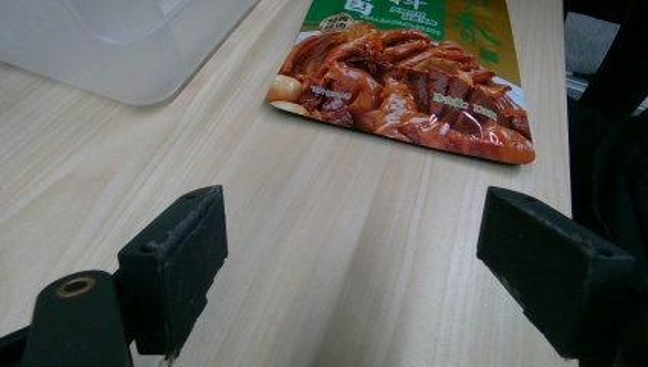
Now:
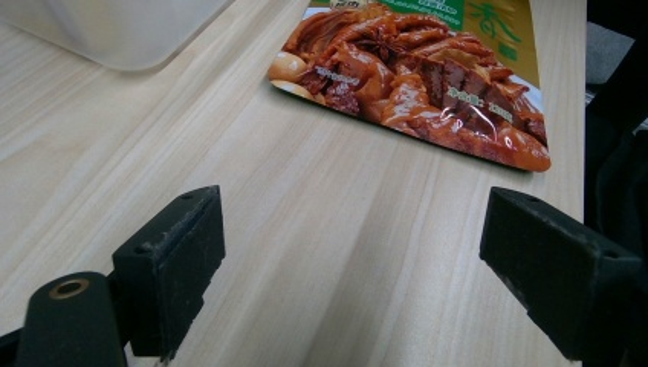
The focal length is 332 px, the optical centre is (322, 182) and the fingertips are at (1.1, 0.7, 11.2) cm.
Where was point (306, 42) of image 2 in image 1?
[300, 64]
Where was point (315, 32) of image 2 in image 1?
[308, 55]
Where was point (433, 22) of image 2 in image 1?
[416, 34]
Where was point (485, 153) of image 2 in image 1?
[473, 151]
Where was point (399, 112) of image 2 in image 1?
[390, 120]
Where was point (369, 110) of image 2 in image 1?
[362, 121]
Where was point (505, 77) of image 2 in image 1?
[487, 79]
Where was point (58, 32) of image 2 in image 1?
[79, 77]
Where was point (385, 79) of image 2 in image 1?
[375, 91]
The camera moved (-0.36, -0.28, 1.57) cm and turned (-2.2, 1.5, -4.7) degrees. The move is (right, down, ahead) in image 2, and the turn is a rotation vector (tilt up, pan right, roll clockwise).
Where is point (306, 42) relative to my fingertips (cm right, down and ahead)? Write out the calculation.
Match in image 1: (300, 64)
Lens distortion: small
With the camera's turn undone = (300, 64) rotated by (2.2, -1.5, 4.7) degrees = (301, 47)
Shift in x = 301 − 306 = -5 px, too small to triangulate
Depth by eye ≈ 19.8 cm
Right of the camera = (x − centre x) × depth ÷ focal length = (306 − 322) × 19.8 ÷ 332 = -1.0 cm
Down from the camera = (y − centre y) × depth ÷ focal length = (42 − 182) × 19.8 ÷ 332 = -8.3 cm
From the fingertips = (right, down, depth) − fingertips = (-1.0, -8.3, 19.8) − (1.1, 0.7, 11.2) = (-2.1, -9.0, 8.6) cm
Between the fingers? no
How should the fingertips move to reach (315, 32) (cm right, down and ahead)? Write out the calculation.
Match in image 1: (308, 55)
Lens distortion: small
With the camera's turn undone = (308, 55) rotated by (2.2, -1.5, 4.7) degrees = (310, 39)
Shift in y = 39 − 32 = 7 px, too small to triangulate
Depth by eye ≈ 20.2 cm
Right of the camera = (x − centre x) × depth ÷ focal length = (315 − 322) × 20.2 ÷ 332 = -0.4 cm
Down from the camera = (y − centre y) × depth ÷ focal length = (32 − 182) × 20.2 ÷ 332 = -9.1 cm
From the fingertips = (right, down, depth) − fingertips = (-0.4, -9.1, 20.2) − (1.1, 0.7, 11.2) = (-1.5, -9.8, 9.0) cm
Between the fingers? no
